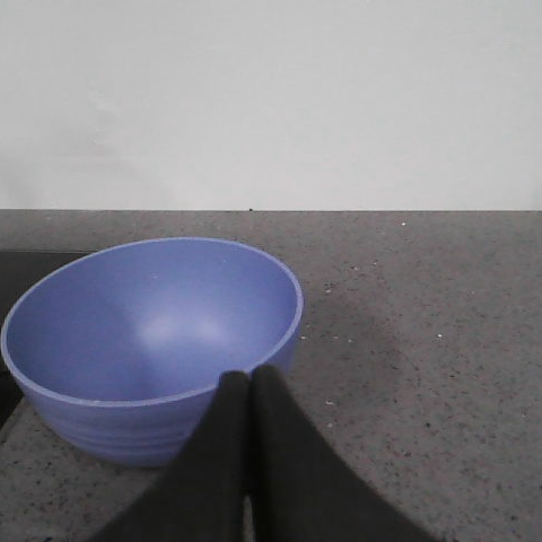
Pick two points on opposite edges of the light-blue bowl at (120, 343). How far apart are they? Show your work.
Actual span ≈ 14.8 cm
Edges: (43, 418), (259, 250)
Span in pixels = √((259 − 43)² + (418 − 250)²) = 274 px
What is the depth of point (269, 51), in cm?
49.3
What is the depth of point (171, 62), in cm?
50.8
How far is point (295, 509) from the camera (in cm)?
6.6
